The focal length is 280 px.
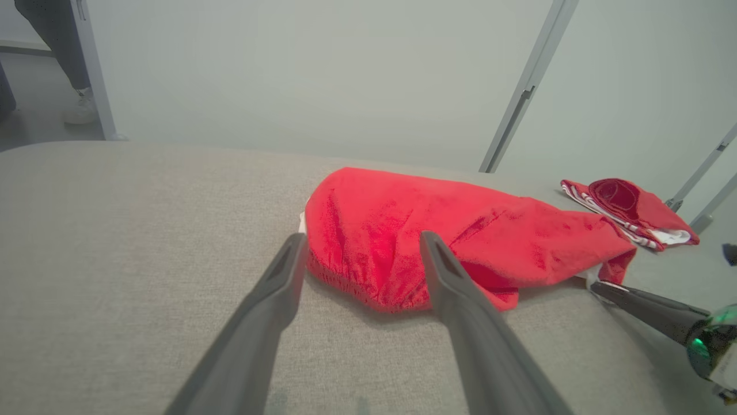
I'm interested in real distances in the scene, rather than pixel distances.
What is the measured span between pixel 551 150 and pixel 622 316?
79.3 centimetres

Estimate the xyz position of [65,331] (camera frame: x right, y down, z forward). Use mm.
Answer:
(-177, 65, 155)

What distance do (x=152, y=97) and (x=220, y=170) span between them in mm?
459

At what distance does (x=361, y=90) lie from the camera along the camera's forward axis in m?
0.69

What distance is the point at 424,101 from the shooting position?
2.391 ft

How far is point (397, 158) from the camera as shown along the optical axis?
81.0cm

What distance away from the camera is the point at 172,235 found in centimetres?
22.8

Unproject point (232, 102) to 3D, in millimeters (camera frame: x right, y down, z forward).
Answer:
(-314, -272, 645)

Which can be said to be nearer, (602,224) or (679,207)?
(602,224)

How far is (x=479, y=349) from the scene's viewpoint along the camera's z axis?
0.203ft

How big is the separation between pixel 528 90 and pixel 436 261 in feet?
2.88

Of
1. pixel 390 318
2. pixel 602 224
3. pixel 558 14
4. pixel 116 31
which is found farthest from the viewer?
pixel 558 14

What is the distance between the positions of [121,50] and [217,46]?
0.623 ft

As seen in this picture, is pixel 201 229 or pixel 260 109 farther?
pixel 260 109

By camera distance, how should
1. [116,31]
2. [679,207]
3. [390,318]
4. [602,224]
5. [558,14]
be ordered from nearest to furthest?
1. [390,318]
2. [602,224]
3. [116,31]
4. [558,14]
5. [679,207]

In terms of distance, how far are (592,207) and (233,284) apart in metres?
0.54

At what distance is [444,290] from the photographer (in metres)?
0.08

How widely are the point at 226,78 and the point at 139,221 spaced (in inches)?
20.01

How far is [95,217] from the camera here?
9.02 inches

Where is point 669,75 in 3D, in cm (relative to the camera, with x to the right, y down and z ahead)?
(91.8, -44.4, 80.5)

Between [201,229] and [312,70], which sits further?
[312,70]

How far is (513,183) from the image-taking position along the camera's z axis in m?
0.49

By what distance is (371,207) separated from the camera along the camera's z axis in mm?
213
